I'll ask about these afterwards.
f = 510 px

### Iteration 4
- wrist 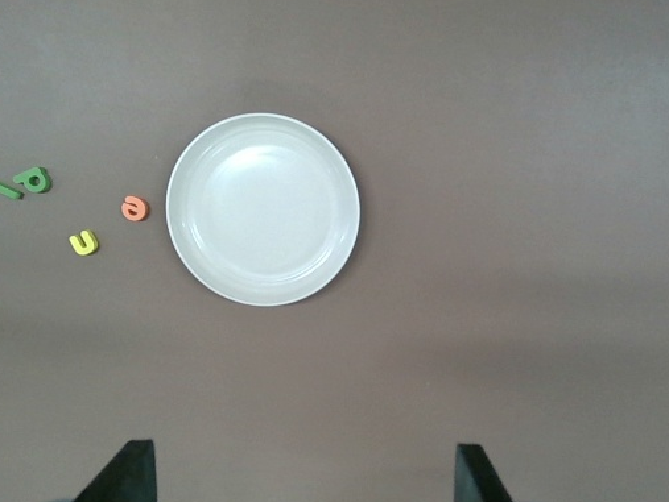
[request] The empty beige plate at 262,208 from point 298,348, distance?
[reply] 162 mm
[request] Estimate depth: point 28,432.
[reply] 604 mm

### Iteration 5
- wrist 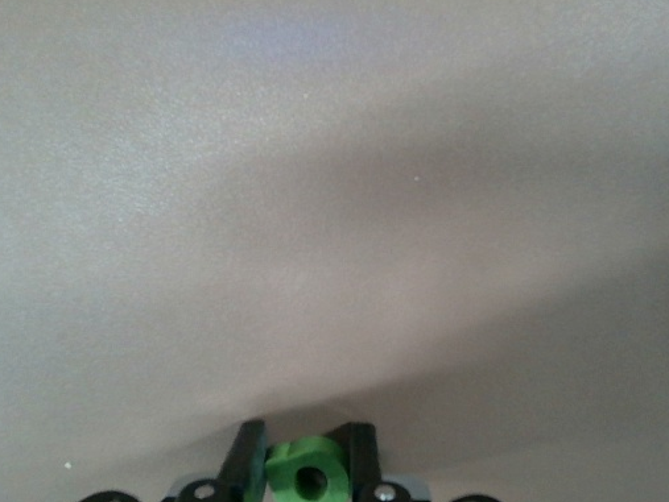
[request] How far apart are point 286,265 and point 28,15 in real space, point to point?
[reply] 96 mm
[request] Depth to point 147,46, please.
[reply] 139 mm
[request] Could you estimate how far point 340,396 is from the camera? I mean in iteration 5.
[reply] 153 mm
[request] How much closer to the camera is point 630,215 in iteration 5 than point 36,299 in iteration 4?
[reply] 437 mm
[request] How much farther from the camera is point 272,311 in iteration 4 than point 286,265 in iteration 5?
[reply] 424 mm
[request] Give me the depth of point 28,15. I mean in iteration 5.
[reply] 140 mm
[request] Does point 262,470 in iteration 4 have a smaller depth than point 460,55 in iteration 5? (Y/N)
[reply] N
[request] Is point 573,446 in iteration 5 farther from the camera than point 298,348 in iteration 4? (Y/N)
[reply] N
